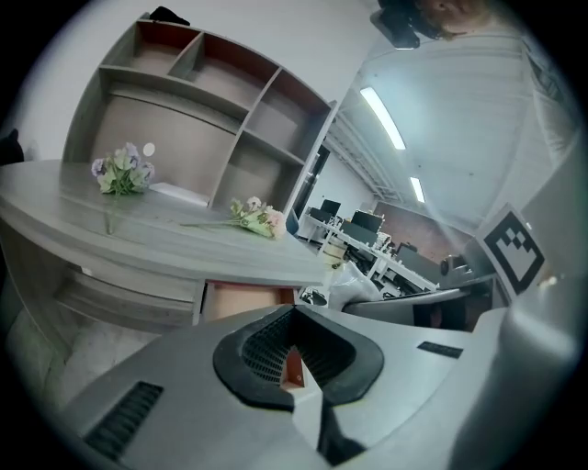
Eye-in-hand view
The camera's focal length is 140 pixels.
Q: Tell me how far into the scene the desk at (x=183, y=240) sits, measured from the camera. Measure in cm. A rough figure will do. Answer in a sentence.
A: The z-distance from the camera to the desk at (x=183, y=240) is 18 centimetres.
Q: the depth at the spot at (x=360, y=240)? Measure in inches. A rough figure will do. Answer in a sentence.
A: The camera is separated from the spot at (x=360, y=240) by 94 inches.
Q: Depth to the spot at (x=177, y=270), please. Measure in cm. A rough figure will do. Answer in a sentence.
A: The spot at (x=177, y=270) sits 13 centimetres from the camera.
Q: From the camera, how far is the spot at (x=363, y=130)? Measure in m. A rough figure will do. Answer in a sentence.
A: The spot at (x=363, y=130) appears at a camera distance of 2.30 metres.
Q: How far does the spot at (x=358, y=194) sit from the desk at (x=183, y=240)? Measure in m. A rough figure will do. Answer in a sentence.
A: A string stretched from the desk at (x=183, y=240) to the spot at (x=358, y=194) would measure 5.34 metres.
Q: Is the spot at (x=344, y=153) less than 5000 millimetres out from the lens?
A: Yes
